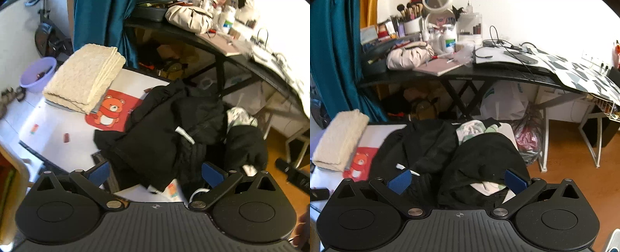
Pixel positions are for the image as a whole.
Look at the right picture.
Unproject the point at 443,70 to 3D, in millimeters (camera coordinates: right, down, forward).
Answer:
(-62, -262, 549)

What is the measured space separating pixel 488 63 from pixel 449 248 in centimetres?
63.8

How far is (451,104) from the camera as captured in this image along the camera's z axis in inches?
50.40

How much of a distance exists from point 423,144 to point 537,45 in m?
1.125

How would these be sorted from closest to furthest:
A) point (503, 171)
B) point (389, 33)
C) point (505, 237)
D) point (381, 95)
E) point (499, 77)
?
1. point (505, 237)
2. point (503, 171)
3. point (499, 77)
4. point (389, 33)
5. point (381, 95)

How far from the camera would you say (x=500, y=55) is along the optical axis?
575 millimetres

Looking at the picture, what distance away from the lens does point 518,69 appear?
53.8 cm

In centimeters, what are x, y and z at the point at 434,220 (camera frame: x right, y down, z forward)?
(-1.0, 3.5, 5.0)

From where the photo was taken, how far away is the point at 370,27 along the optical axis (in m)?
0.554

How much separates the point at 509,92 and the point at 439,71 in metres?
0.557

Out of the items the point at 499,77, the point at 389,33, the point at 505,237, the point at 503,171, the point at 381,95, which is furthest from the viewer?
the point at 381,95

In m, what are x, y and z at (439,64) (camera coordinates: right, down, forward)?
(-0.088, -0.323, 0.607)

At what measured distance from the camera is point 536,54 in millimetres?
788

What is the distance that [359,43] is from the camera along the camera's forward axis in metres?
0.497

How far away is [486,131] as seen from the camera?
463 millimetres

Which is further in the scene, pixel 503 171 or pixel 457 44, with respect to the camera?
pixel 457 44

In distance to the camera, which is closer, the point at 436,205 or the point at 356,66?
the point at 436,205

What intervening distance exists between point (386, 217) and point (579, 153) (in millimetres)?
1662

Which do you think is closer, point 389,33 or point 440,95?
point 389,33

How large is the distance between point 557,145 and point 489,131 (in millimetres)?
1127

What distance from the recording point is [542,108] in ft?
3.488

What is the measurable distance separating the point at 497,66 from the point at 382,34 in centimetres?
77.6

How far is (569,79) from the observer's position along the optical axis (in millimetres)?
519
